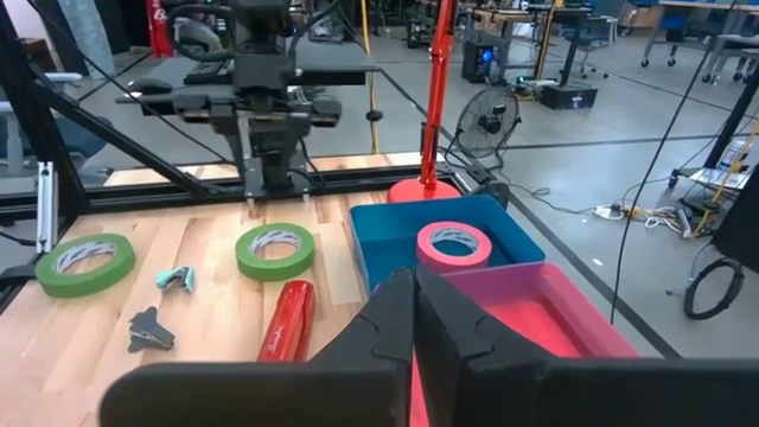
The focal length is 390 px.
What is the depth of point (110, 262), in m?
0.56
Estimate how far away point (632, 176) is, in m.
2.80
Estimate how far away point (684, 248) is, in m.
2.06
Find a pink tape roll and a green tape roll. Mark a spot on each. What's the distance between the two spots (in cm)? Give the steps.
Pink tape roll: pixel (446, 230), depth ≈ 65.0 cm
Green tape roll: pixel (64, 285), depth ≈ 51.7 cm
Gap across the image ≈ 54.6 cm
Depth gap = 65.0 - 51.7 = 13.3 cm
Total distance = sqrt(gap across the image^2 + depth gap^2) = sqrt(54.6^2 + 13.3^2) = 56.2 cm
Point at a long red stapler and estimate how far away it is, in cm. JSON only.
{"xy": [288, 333], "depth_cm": 41.8}
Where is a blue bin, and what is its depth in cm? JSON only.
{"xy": [388, 224], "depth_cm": 65.3}
